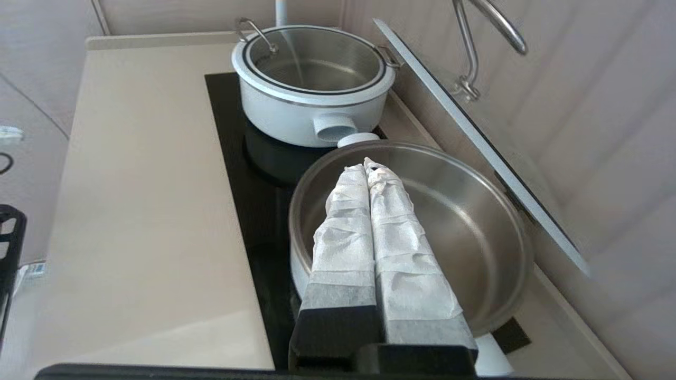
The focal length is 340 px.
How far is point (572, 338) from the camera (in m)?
0.482
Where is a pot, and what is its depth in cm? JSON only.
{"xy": [315, 73], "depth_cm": 85.2}
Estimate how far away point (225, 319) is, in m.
0.449
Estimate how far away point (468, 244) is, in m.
0.542
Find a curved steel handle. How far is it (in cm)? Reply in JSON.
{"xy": [271, 46], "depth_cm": 74.0}
